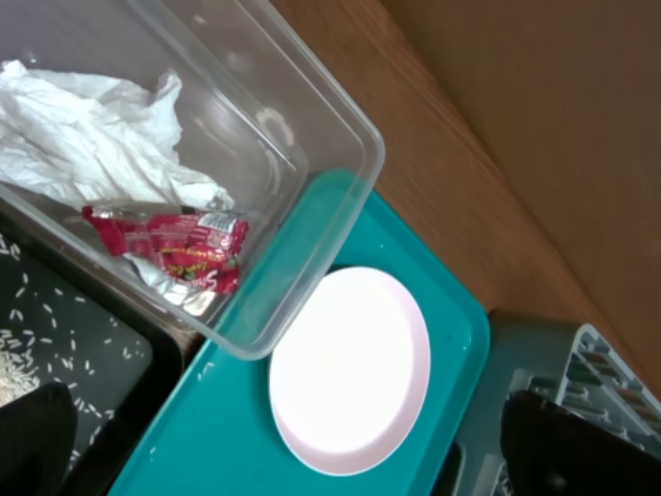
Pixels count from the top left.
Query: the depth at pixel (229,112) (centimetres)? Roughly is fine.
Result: 36cm
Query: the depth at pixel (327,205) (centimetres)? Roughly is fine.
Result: 35cm
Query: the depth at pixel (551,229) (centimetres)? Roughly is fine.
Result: 64cm
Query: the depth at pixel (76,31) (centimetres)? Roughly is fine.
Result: 30cm
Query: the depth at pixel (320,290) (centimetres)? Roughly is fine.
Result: 41cm
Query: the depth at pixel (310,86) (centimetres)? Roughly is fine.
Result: 31cm
